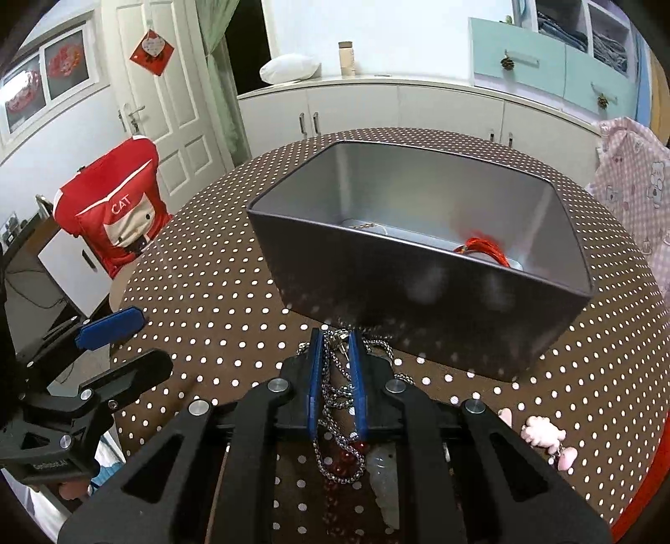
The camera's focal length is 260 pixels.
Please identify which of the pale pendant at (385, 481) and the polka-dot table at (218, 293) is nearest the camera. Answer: pale pendant
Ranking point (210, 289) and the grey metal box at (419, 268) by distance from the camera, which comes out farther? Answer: point (210, 289)
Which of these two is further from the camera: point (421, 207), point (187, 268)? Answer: point (187, 268)
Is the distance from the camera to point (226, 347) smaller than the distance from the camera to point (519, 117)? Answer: Yep.
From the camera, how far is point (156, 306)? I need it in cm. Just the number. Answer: 16.0
